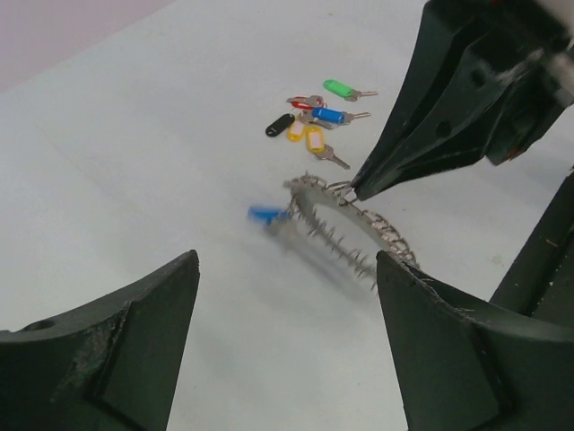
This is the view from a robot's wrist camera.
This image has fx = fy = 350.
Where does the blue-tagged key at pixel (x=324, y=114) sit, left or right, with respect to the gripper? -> Right.
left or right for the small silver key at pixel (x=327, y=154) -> Right.
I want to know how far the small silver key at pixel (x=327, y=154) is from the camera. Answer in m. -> 0.476 m.
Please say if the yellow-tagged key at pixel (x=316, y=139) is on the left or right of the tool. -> Right.
